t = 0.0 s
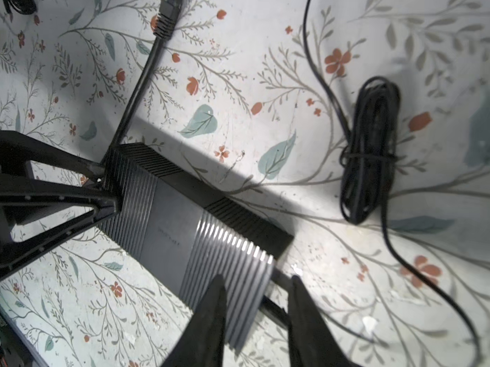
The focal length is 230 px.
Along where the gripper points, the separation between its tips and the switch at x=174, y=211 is 2 inches.
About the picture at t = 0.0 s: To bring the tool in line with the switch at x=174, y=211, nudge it left.
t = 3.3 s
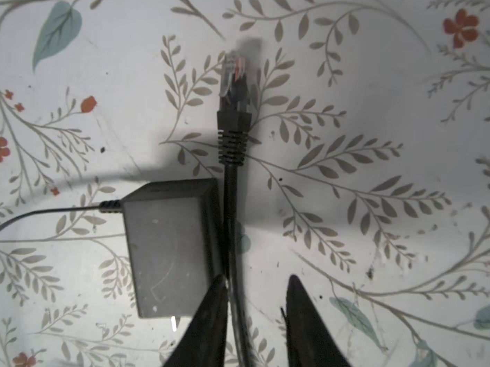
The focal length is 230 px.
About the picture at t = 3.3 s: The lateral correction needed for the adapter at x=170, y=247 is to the left.
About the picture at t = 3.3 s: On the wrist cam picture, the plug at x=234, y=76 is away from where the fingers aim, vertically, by 3 inches up.
